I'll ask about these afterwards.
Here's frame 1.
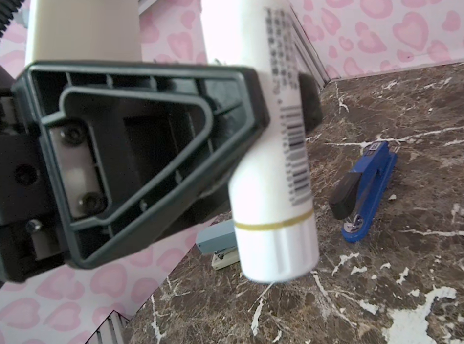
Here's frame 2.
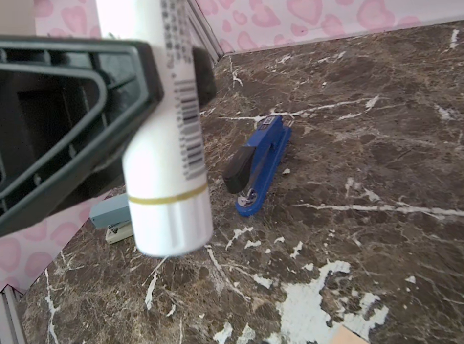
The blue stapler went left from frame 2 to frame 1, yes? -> no
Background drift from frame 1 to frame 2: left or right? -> left
